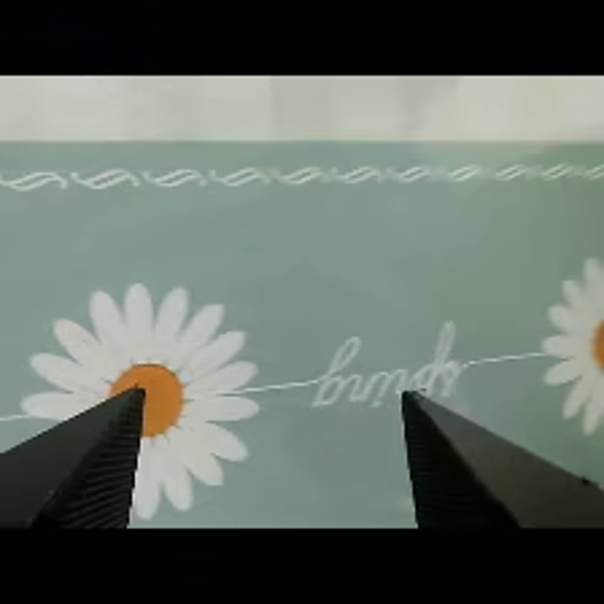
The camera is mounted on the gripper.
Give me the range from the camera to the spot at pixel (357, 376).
14.7 inches

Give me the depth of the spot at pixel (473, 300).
15.7 inches

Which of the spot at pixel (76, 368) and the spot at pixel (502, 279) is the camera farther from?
the spot at pixel (502, 279)

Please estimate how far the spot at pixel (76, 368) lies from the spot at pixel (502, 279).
10.2 inches

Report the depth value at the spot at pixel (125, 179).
12.8 inches

